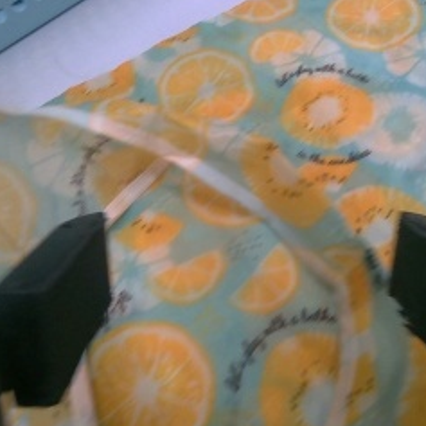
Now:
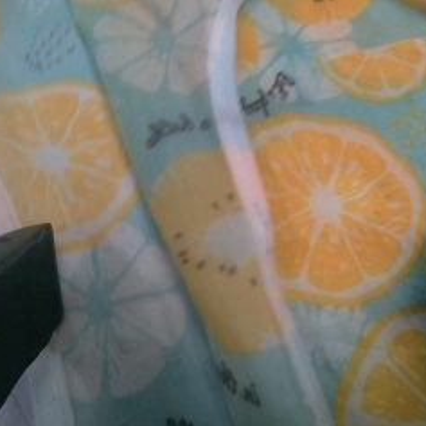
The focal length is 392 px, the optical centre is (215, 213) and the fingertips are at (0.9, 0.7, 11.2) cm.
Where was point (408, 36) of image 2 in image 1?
[209, 249]
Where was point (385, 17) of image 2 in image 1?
[194, 236]
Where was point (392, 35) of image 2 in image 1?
[198, 249]
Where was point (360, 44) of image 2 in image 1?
[175, 260]
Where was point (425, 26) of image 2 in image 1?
[220, 238]
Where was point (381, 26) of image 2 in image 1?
[191, 244]
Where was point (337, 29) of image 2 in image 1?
[159, 253]
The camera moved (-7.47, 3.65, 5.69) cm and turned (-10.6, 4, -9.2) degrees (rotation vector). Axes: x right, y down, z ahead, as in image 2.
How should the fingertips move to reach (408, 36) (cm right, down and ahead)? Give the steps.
Match in image 1: (209, 249)
Lens distortion: small
With the camera's turn undone = (209, 249) rotated by (10.6, -4, 9.2) degrees = (182, 173)
Parallax in x = 182 - 408 = -226 px
Pixels from centre = 182 - 215 = -33 px
Depth = (focal length * move right - pixels from centre * move ahead) / parallax = (392 * (-7.47) - (-33) * 5.69) / (-226) = (-2928.24 - (-187.77)) / (-226) = -2740.47 / (-226) = 12.1 cm
Right of the camera = (x - centre x) * depth / focal length = (408 - 215) * 12.1 / 392 = 6.0 cm
Down from the camera = (y - centre y) * depth / focal length = (36 - 213) * 12.1 / 392 = -5.5 cm
From the fingertips = (right, down, depth) - fingertips = (6.0, -5.5, 12.1) - (0.9, 0.7, 11.2) = (5.1, -6.2, 0.9) cm
Between the fingers? no
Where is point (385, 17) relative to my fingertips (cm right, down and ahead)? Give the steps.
Match in image 1: (194, 236)
Lens distortion: small
With the camera's turn undone = (194, 236) rotated by (10.6, -4, 9.2) degrees = (169, 157)
Parallax in x = 169 - 385 = -216 px
Pixels from centre = 169 - 215 = -46 px
Depth = (focal length * move right - pixels from centre * move ahead) / parallax = (392 * (-7.47) - (-46) * 5.69) / (-216) = (-2928.24 - (-261.74)) / (-216) = -2666.5 / (-216) = 12.3 cm
Right of the camera = (x - centre x) * depth / focal length = (385 - 215) * 12.3 / 392 = 5.3 cm
Down from the camera = (y - centre y) * depth / focal length = (17 - 213) * 12.3 / 392 = -6.2 cm
From the fingertips = (right, down, depth) - fingertips = (5.3, -6.2, 12.3) - (0.9, 0.7, 11.2) = (4.4, -6.9, 1.1) cm
Between the fingers? no
